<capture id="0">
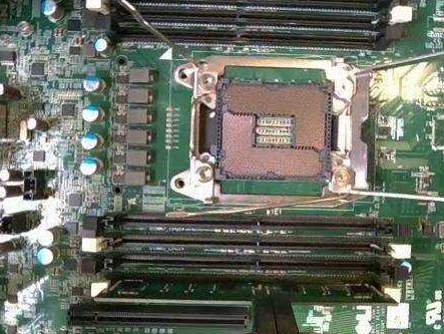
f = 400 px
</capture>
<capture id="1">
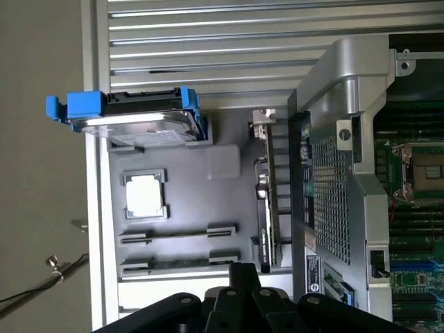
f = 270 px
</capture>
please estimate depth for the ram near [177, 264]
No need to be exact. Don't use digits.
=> Fourteen inches.
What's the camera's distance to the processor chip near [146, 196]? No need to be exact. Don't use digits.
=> Fourteen inches.
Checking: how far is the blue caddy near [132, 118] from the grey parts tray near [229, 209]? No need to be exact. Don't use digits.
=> Seven inches.
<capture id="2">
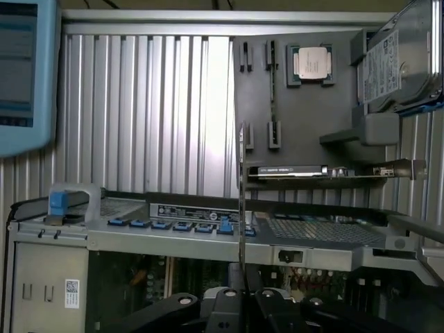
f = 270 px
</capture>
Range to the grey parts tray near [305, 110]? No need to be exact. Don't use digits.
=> Fifteen inches.
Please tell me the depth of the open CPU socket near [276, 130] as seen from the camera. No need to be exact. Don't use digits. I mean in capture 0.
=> Eight inches.
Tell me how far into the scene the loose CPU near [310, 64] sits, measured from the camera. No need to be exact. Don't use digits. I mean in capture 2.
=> Fourteen inches.
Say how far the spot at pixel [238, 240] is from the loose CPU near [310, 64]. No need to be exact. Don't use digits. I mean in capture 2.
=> Ten inches.
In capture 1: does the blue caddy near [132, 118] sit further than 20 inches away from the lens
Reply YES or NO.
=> NO.
